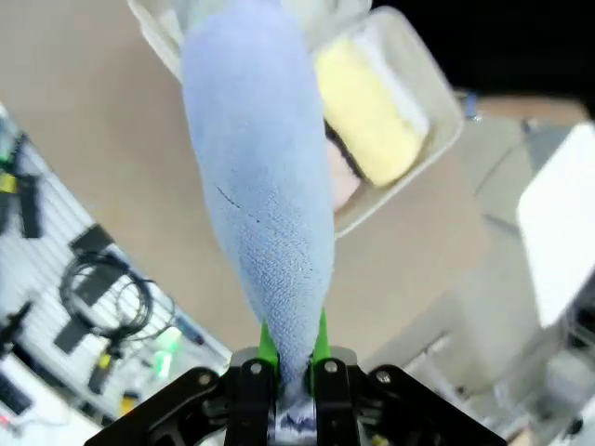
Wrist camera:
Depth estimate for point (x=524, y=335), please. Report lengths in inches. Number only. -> 98.3
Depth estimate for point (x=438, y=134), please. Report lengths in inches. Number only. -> 19.9
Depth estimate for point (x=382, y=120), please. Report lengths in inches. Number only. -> 17.5
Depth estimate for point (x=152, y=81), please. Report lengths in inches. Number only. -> 18.4
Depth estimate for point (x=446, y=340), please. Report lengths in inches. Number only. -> 85.4
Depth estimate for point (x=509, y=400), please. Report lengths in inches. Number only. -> 111.2
